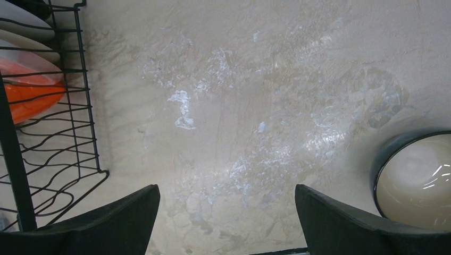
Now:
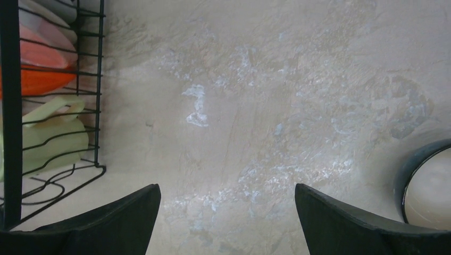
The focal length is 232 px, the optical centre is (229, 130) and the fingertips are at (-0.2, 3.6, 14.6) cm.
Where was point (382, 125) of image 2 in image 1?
[360, 116]
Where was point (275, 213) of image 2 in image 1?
[266, 202]
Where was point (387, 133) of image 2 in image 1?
[365, 123]
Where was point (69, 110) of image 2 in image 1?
[64, 127]
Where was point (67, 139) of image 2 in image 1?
[67, 155]
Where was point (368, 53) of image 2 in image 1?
[343, 47]
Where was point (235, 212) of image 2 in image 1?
[230, 203]
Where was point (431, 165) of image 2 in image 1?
[407, 152]
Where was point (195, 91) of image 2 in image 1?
[180, 97]
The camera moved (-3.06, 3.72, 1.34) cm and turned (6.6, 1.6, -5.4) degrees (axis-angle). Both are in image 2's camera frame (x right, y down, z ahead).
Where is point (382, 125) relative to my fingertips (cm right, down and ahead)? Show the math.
Match in image 1: (360, 116)
Lens distortion: small
With the camera's turn undone = (360, 116) rotated by (-6.6, -1.6, 5.4) degrees = (351, 155)
Disparity in x = 351 - 382 = -31 px
Pixels from centre = 351 - 229 = 122 px
Depth = (focal length × move right - pixels from centre × move ahead) / disparity = (232 × (-3.06) - 122 × 1.34) / (-31) = (-709.92 - 163.48) / (-31) = -873.4 / (-31) = 28.2 cm
Right of the camera ≈ 18.9 cm
Down from the camera ≈ -0.6 cm
Offset = (right, down, depth) - fingertips = (18.9, -0.6, 28.2) - (-0.2, 3.6, 14.6) = (19.1, -4.2, 13.6) cm
Between the fingers? no
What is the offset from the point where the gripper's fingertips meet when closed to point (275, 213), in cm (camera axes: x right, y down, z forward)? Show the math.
Match in image 1: (266, 202)
Lens distortion: small
With the camera's turn undone = (266, 202) rotated by (-6.6, -1.6, 5.4) degrees = (252, 235)
Disparity in x = 252 - 275 = -23 px
Pixels from centre = 252 - 229 = 23 px
Depth = (focal length × move right - pixels from centre × move ahead) / disparity = (232 × (-3.06) - 23 × 1.34) / (-23) = (-709.92 - 30.82) / (-23) = -740.74 / (-23) = 32.2 cm
Right of the camera = (x - centre x) × depth / focal length = (275 - 229) × 32.2 / 232 = 6.4 cm
Down from the camera = (y - centre y) × depth / focal length = (213 - 130) × 32.2 / 232 = 11.5 cm
Offset = (right, down, depth) - fingertips = (6.4, 11.5, 32.2) - (-0.2, 3.6, 14.6) = (6.6, 7.9, 17.6) cm
Between the fingers? no
